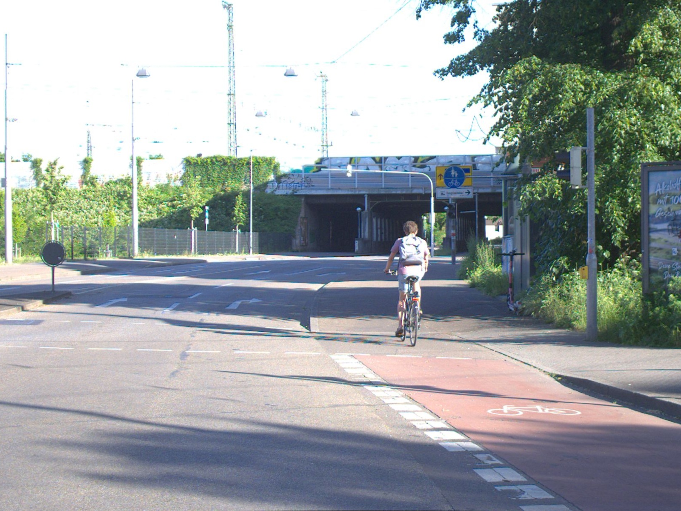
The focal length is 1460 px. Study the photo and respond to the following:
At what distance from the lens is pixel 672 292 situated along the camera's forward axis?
2115cm

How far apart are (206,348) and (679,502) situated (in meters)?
12.6

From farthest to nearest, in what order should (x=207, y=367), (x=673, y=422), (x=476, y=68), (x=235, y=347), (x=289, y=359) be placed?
(x=476, y=68) > (x=235, y=347) > (x=289, y=359) > (x=207, y=367) > (x=673, y=422)

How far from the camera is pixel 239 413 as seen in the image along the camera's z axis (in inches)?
498

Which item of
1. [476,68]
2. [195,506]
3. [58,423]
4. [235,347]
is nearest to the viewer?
[195,506]

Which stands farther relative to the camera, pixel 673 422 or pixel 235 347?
pixel 235 347

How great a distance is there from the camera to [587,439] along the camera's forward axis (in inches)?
440

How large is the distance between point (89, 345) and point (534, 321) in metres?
9.99

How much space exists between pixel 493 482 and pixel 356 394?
569 cm

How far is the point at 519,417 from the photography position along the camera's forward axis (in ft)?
41.5

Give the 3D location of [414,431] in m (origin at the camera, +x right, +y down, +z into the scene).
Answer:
(0.59, 1.40, 11.72)

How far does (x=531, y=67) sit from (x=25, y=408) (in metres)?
15.0

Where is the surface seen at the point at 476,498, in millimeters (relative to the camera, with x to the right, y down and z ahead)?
(811, 1429, 8646)

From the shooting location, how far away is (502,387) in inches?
625

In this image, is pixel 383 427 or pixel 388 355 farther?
pixel 388 355

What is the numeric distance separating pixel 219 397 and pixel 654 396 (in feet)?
13.6

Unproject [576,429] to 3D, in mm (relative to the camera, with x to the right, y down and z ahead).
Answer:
(1924, 1410, 11847)

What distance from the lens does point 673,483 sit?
8943 millimetres

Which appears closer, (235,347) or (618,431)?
(618,431)

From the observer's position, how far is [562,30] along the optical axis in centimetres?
2733

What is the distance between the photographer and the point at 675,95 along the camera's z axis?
80.8ft

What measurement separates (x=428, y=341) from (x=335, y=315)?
665 centimetres

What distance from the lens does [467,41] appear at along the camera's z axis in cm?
2990
